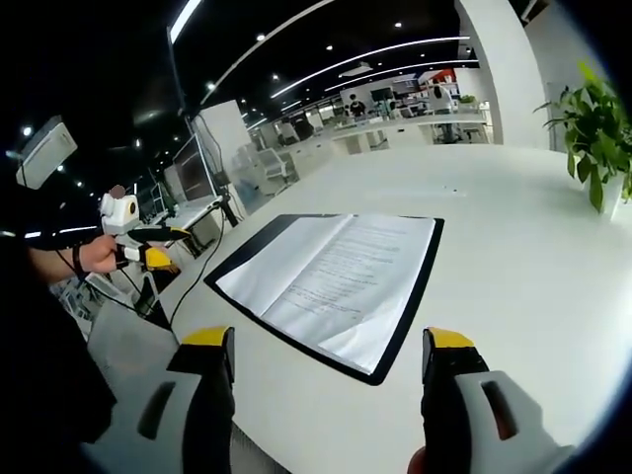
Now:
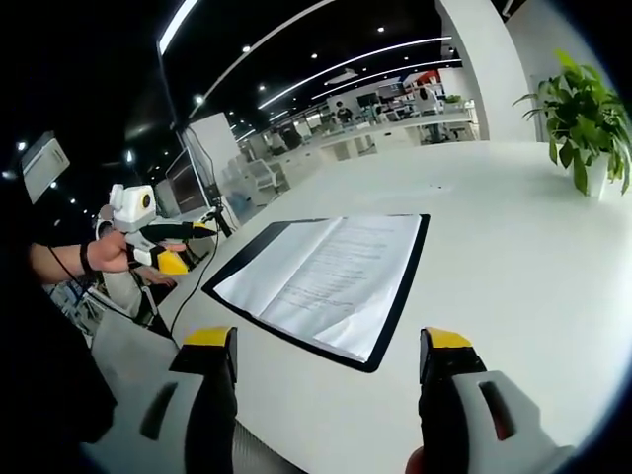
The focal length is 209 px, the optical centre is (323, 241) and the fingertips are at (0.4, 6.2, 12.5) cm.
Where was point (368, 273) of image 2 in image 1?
[379, 277]
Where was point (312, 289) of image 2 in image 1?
[319, 291]
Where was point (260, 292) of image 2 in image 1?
[263, 290]
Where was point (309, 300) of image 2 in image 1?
[315, 303]
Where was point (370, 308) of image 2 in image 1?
[379, 318]
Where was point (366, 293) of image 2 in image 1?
[376, 301]
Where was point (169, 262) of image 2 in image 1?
[156, 258]
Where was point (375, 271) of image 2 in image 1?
[386, 276]
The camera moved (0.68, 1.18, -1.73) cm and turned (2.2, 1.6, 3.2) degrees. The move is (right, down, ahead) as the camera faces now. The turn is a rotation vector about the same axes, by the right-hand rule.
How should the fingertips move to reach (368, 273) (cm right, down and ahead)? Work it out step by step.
In image 1: (379, 277)
Lens distortion: small
With the camera's turn undone = (379, 277) rotated by (-2.2, -1.6, -3.2) degrees = (375, 282)
Shift in y = 282 - 273 = 9 px, too small to triangulate
Depth by eye: about 30.4 cm
Right of the camera: about 6.7 cm
Down from the camera: about 4.7 cm
From the fingertips = (right, down, depth) - fingertips = (6.7, 4.7, 30.4) - (0.4, 6.2, 12.5) = (6.3, -1.5, 17.9) cm
Between the fingers? no
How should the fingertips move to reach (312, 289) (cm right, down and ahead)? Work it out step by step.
In image 1: (319, 291)
Lens distortion: small
With the camera's turn undone = (319, 291) rotated by (-2.2, -1.6, -3.2) degrees = (316, 300)
Shift in y = 300 - 289 = 11 px
Pixels from centre = 300 - 241 = 59 px
Depth = (focal length * move down - pixels from centre * move ahead) / shift = (209 * 1.18 - 59 * (-1.73)) / 11 = (246.62 - (-102.07)) / 11 = 348.69 / 11 = 31.7 cm
Right of the camera: about -1.7 cm
Down from the camera: about 7.5 cm
From the fingertips = (right, down, depth) - fingertips = (-1.7, 7.5, 31.7) - (0.4, 6.2, 12.5) = (-2.1, 1.3, 19.2) cm
Between the fingers? no
